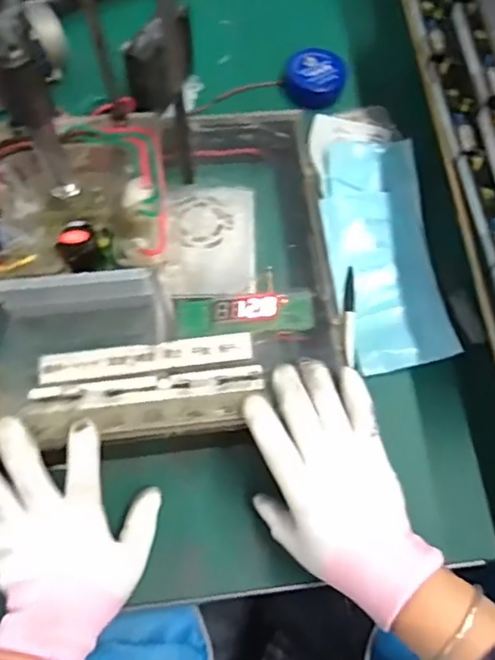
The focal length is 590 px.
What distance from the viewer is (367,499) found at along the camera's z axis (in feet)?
1.391

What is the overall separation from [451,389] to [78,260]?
0.341m

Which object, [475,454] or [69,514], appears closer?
[69,514]

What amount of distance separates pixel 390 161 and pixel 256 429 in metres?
0.330

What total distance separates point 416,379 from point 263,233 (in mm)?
202

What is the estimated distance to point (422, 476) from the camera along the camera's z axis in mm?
516

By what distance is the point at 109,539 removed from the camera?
46.1cm

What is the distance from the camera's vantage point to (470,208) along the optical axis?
0.512 m

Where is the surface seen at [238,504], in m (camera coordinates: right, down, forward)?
(-0.007, 0.144, 0.492)

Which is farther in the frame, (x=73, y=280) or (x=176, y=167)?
(x=176, y=167)

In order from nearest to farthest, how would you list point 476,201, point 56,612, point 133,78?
point 56,612 → point 476,201 → point 133,78

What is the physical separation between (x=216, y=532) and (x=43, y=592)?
131 millimetres

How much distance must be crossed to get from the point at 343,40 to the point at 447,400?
45.9cm

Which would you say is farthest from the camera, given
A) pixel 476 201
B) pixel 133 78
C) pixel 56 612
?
pixel 133 78

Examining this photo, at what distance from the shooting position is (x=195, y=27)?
672mm

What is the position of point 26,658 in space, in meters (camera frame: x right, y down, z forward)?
(-0.149, 0.221, 0.416)

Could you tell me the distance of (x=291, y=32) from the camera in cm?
70.2

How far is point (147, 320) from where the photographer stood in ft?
1.608

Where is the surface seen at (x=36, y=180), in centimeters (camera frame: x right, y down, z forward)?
(-15.9, -11.3, 45.2)

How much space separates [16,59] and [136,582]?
1.207 ft

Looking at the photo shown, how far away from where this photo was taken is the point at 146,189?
18.11 inches

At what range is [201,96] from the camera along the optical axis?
0.660 m
